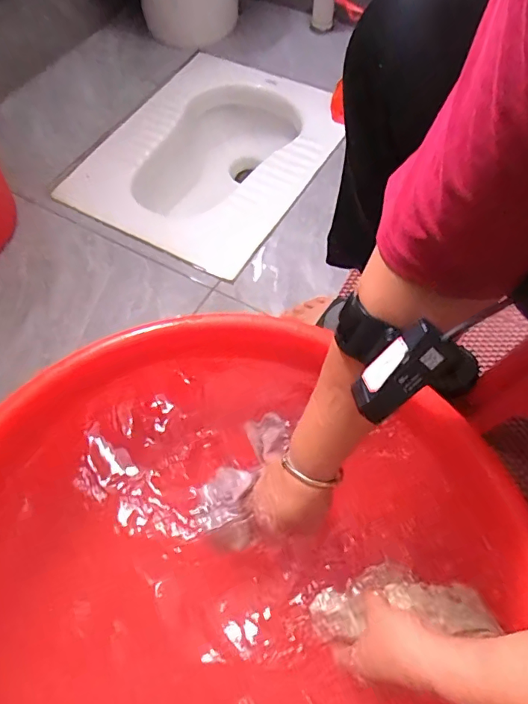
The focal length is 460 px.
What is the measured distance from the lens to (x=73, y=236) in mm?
804

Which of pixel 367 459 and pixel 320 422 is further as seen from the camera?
pixel 367 459

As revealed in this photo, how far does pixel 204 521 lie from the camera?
1.453 feet

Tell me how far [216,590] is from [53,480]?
200mm

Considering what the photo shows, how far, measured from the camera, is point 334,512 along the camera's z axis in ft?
1.482

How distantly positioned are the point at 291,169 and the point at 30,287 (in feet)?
1.650

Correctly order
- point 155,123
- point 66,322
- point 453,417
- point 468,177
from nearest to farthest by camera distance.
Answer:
point 468,177
point 453,417
point 66,322
point 155,123

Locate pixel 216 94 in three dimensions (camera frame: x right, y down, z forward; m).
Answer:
(-0.103, -0.557, 0.998)

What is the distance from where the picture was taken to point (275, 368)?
523 mm

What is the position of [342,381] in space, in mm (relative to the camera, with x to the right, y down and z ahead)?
(61, 23, 365)

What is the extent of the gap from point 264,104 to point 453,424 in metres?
0.860

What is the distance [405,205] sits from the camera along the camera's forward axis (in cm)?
29.3

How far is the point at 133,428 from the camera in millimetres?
502

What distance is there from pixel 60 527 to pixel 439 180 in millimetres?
460

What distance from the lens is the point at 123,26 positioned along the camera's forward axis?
1.012 meters

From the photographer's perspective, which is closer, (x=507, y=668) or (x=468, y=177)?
(x=468, y=177)

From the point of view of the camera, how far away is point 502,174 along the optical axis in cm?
23.5

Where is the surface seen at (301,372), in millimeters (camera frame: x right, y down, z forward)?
(41, 22, 517)

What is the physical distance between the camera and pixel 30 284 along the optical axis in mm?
758

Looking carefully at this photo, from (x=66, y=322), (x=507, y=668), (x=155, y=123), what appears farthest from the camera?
(x=155, y=123)

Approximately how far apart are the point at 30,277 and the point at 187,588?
1.903 feet

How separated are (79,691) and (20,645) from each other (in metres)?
0.067
